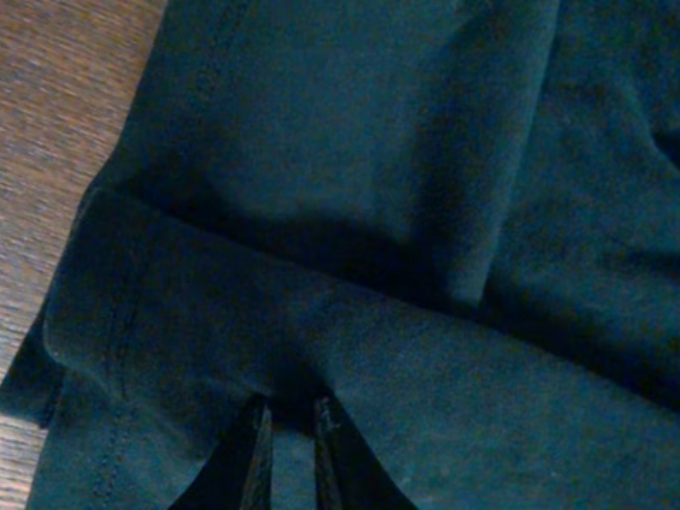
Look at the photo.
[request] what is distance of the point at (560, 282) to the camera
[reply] 0.126 m.
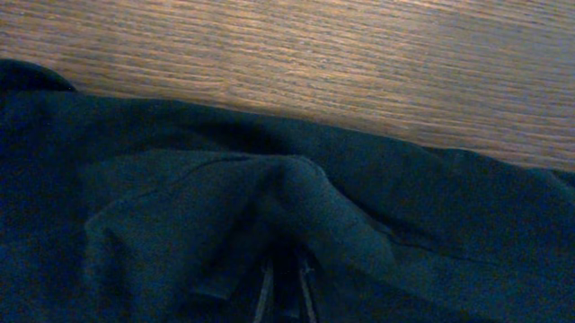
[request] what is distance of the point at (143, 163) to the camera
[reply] 0.099 m.
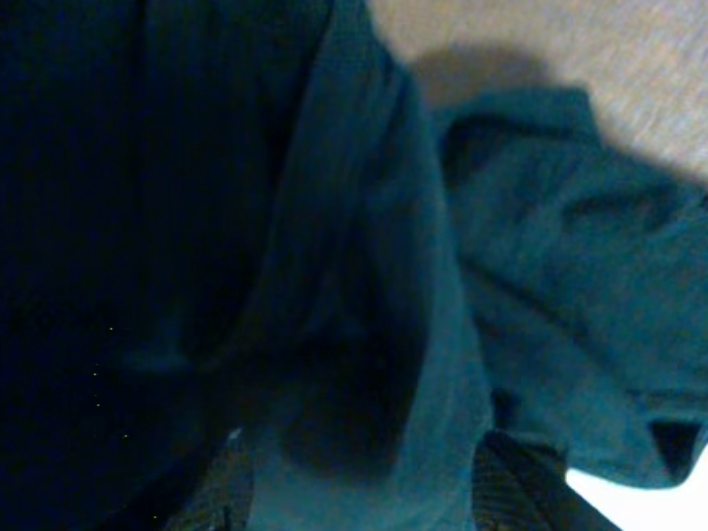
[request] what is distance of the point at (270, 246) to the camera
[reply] 0.156 m.
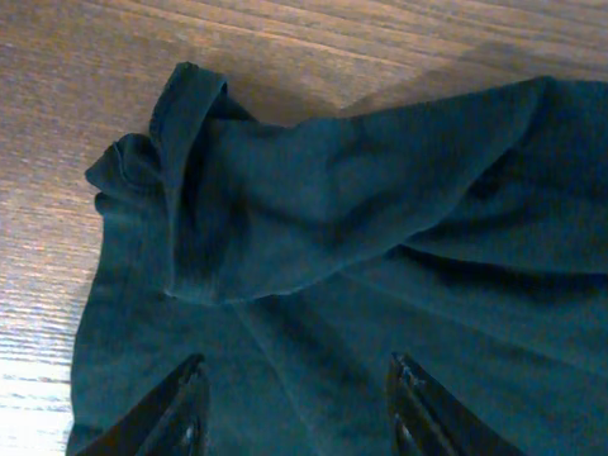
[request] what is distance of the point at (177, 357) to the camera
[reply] 0.165 m.
